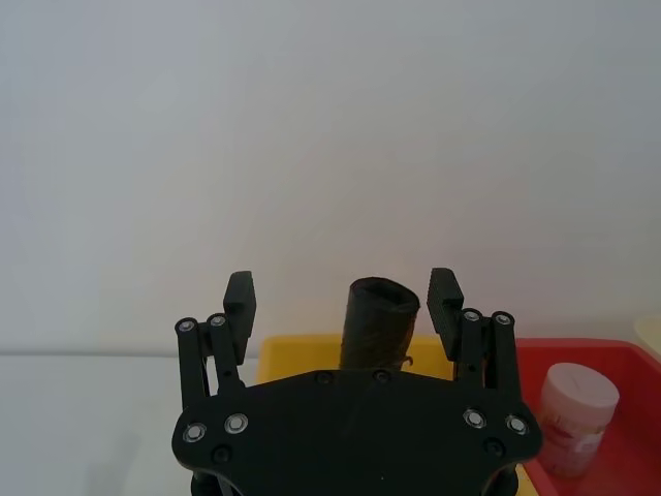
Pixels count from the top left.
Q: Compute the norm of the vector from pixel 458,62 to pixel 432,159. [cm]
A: about 9.0cm
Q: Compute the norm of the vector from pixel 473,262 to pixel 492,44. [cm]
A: about 21.7cm
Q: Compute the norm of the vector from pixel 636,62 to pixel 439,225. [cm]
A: about 23.5cm
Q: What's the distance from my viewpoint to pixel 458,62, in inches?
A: about 14.7in
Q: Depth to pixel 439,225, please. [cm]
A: about 43.1cm
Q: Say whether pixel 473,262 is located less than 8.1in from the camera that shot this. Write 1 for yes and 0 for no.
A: 0
